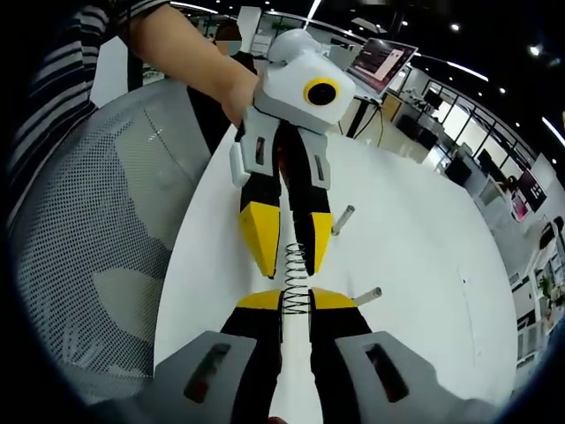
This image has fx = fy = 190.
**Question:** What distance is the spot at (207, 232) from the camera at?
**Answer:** Around 23 cm.

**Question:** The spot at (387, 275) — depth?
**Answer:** Around 25 cm.

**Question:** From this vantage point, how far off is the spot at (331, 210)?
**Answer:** Around 31 cm.

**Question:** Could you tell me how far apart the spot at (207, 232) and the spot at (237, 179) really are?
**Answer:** Around 14 cm.

